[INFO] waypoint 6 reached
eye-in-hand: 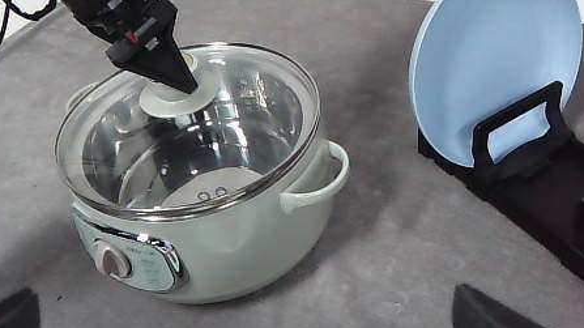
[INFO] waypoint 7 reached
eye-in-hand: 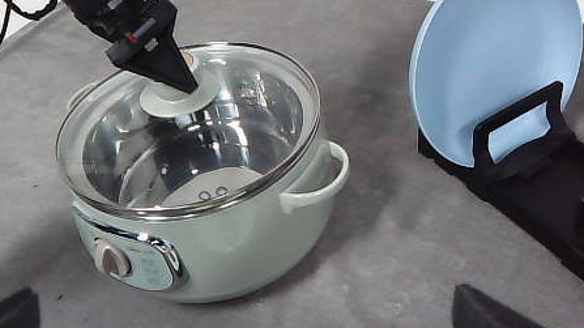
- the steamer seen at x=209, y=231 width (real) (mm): 228
